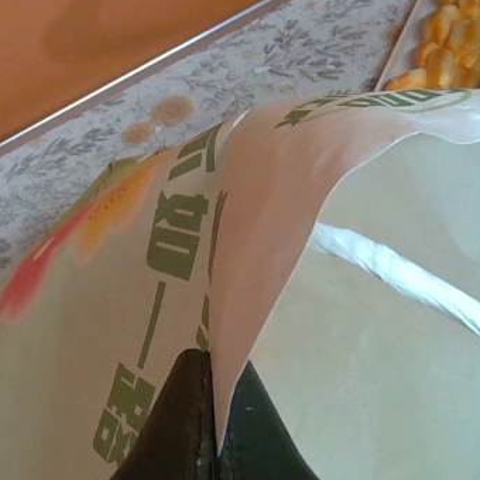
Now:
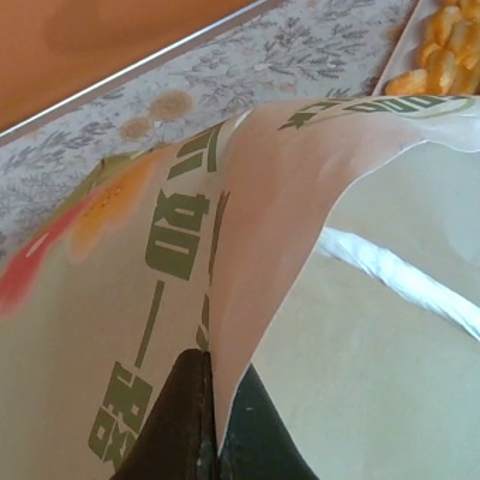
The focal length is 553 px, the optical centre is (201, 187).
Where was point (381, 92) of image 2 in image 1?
[380, 90]
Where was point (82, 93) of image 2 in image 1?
[83, 100]
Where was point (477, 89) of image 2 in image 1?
[477, 86]
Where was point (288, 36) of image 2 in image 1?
[287, 38]
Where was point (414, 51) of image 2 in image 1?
[413, 50]
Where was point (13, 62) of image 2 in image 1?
[14, 71]
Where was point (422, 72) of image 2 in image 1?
[422, 71]
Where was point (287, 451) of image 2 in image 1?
on the gripper
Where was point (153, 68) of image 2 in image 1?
[153, 73]
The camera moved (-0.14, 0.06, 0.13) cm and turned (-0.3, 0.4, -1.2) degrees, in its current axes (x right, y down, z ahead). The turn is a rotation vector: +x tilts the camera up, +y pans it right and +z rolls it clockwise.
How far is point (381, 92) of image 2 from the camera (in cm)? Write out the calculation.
Same point in image 1: (380, 90)
Lens distortion: small
Without the rotation = (380, 90) rotated by (0.3, -0.4, 1.2) degrees = (378, 91)
Parallax in x = 378 − 381 = -3 px, too small to triangulate
Depth by eye ≈ 45.5 cm
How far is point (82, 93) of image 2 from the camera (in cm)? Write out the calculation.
Same point in image 1: (83, 100)
Lens distortion: small
Without the rotation = (83, 100) rotated by (0.3, -0.4, 1.2) degrees = (81, 94)
Parallax in x = 81 − 82 = -1 px, too small to triangulate
Depth by eye ≈ 56.4 cm
